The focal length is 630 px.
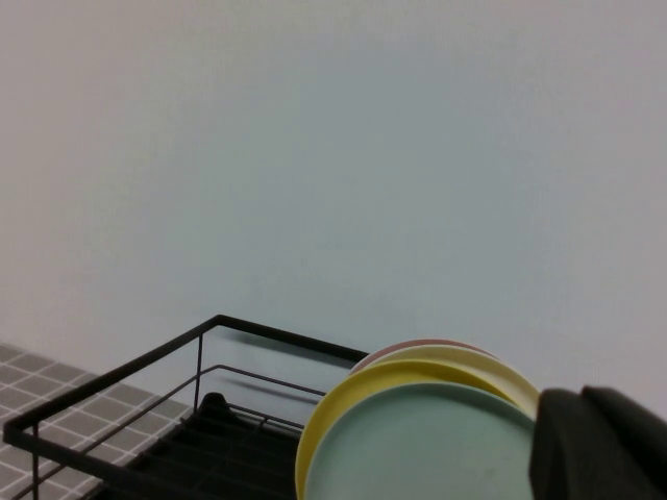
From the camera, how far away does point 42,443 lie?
15.37 inches

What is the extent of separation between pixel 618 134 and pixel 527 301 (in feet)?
0.526

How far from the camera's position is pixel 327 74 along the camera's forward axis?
58.0 cm

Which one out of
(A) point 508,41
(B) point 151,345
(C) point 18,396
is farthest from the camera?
(B) point 151,345

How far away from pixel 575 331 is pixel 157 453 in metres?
0.390

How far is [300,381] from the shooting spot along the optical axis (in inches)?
26.29

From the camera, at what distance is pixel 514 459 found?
0.422 meters

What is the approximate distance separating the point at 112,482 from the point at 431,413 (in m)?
0.209

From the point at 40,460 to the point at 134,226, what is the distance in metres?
0.260

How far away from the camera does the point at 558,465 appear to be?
0.102 metres

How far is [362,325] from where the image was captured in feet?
2.083

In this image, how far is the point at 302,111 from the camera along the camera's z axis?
1.958 ft

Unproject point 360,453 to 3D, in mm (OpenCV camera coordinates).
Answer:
(19, 131, 436)

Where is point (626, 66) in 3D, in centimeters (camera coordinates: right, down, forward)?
(23.4, -15.7, 50.6)

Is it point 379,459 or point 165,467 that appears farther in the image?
point 165,467

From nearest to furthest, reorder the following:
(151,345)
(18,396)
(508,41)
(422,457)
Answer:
(422,457) < (508,41) < (18,396) < (151,345)

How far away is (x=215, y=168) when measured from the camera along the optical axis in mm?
642

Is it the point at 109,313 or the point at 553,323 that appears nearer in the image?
the point at 553,323

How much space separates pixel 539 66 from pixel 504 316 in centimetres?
22.0

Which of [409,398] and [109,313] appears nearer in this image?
[409,398]

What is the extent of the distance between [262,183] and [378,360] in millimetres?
242

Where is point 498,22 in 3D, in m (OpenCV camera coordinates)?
(0.138, -0.199, 0.526)

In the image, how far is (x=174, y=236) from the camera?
0.680 m
